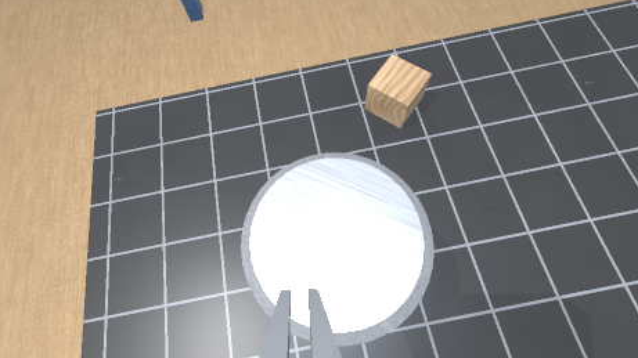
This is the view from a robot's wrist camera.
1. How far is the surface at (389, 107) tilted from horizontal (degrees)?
90°
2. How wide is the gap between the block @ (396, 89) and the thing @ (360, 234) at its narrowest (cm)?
8 centimeters
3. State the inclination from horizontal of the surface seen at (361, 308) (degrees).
0°
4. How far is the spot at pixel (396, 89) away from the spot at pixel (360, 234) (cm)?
15 centimeters
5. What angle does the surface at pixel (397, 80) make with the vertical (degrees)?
90°
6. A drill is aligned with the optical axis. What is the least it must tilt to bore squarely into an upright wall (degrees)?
69°
